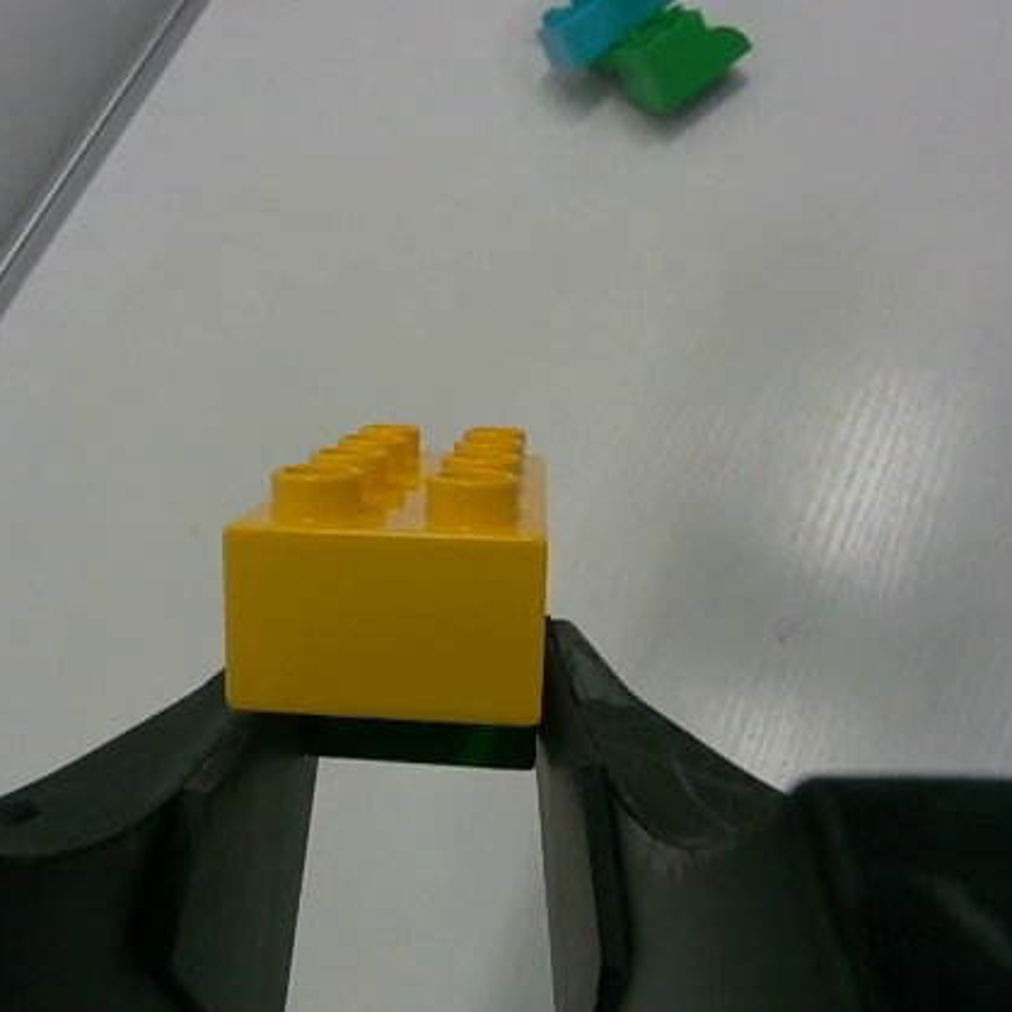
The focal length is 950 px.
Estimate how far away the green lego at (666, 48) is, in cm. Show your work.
True size ≈ 4.0 cm
Endpoints: (644, 22), (704, 92)
Apparent size = sqrt((704 - 644)^2 + (92 - 22)^2) = 92 px
Depth = focal length * true size / apparent size = 950 * 4.0 / 92 = 41.3 cm
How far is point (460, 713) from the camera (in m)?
0.092
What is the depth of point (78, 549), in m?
0.435
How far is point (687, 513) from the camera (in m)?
0.359
